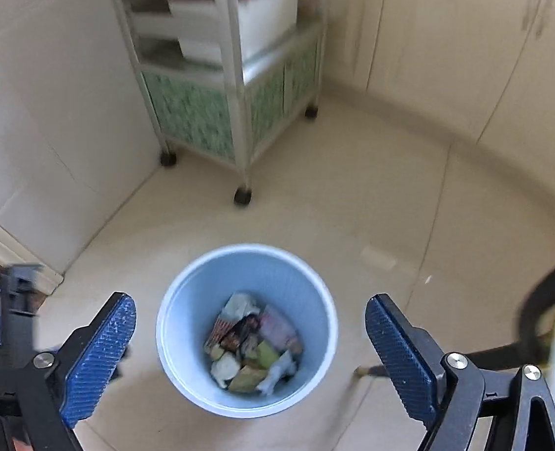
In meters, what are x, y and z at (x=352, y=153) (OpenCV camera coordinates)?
(0.247, -0.233, 0.956)

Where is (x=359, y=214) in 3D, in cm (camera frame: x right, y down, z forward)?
(23.4, -3.0, 84.3)

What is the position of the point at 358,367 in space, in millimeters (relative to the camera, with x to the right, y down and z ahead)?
(193, 327, 637)

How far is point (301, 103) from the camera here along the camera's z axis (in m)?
0.883

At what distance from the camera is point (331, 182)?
0.896m

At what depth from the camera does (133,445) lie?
1.681 ft

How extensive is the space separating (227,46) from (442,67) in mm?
658

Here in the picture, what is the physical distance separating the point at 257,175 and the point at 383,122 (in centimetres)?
52.2

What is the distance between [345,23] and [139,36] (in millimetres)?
610

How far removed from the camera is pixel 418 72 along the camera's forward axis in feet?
2.584

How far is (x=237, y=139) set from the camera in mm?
666

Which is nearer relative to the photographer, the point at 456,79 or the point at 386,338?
the point at 386,338

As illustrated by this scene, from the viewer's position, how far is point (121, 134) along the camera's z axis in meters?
0.710

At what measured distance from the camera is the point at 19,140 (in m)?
0.438

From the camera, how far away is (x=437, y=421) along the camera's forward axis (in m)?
0.055

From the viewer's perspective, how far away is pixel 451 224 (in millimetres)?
826

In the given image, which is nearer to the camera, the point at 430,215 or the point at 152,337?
the point at 152,337

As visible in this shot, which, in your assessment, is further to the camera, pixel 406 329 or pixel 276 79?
pixel 276 79

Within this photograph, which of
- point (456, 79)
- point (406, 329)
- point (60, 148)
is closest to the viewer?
point (406, 329)

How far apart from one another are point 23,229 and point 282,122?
744mm

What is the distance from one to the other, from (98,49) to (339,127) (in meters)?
0.793

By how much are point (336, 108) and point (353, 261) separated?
1.979 ft

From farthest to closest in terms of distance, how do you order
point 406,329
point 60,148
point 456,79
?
point 456,79
point 60,148
point 406,329
